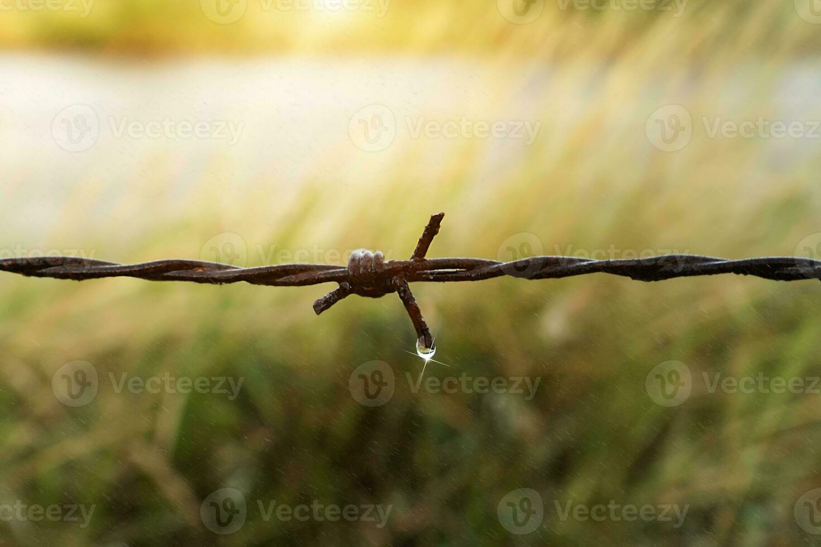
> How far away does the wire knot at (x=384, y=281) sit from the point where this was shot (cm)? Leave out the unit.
17.0
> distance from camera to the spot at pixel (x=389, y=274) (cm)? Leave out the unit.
16.9
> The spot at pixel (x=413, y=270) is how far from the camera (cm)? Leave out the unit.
16.8
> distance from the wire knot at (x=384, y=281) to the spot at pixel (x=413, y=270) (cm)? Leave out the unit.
0.7
